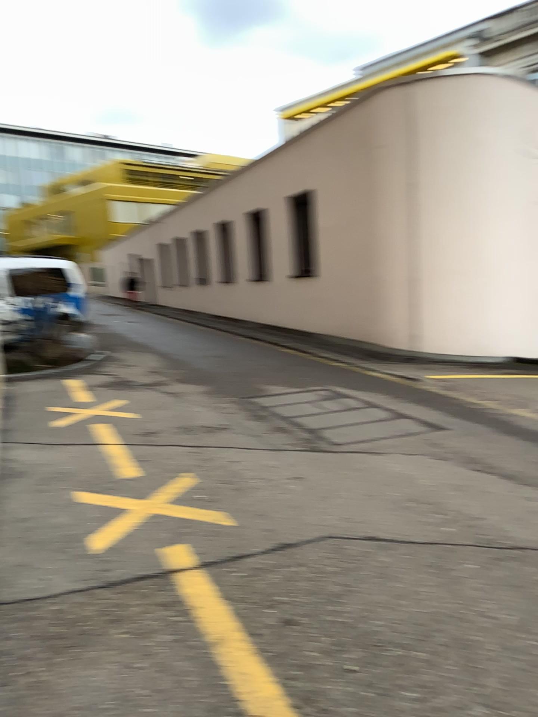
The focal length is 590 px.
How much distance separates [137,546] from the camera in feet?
10.7

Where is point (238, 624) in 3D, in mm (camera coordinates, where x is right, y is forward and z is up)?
(-126, 2516, -1163)

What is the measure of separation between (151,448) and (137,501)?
3.73ft

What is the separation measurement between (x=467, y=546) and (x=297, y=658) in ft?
4.30

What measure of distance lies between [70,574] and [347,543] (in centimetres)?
145

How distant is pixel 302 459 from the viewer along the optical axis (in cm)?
467

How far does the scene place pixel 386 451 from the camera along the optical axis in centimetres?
481

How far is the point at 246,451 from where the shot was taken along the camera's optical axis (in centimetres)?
491

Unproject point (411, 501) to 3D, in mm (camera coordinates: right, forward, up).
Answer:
(921, 3789, -963)

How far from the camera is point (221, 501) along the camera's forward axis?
387 centimetres

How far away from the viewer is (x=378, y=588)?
9.12 feet

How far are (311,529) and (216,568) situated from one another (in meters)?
0.67

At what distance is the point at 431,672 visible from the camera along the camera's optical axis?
7.19 feet

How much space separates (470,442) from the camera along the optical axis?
4938mm

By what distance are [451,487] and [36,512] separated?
2.71 metres

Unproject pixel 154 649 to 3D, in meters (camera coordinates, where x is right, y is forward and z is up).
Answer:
(-0.45, 2.35, -1.18)

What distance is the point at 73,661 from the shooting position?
7.49 feet
